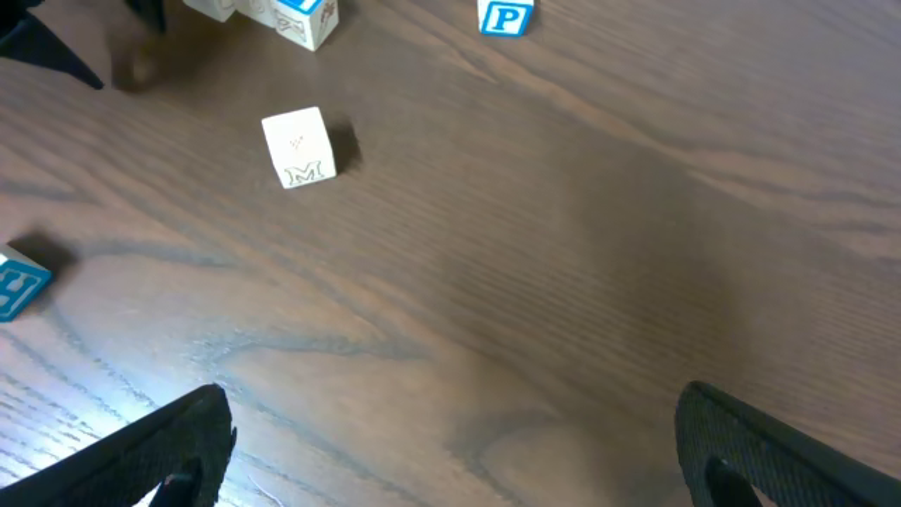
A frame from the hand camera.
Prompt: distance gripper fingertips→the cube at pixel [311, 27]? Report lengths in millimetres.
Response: About 257 millimetres.

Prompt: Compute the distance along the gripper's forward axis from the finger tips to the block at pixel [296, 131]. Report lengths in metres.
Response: About 0.171 metres.

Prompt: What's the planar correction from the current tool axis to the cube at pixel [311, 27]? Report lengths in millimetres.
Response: 82 millimetres left; 80 millimetres up.

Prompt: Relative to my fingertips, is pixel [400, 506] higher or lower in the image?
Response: Lower.

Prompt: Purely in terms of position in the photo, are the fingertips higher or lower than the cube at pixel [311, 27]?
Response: Lower.

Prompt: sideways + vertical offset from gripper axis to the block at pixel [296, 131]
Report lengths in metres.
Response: 0.080 metres left; 0.029 metres up.

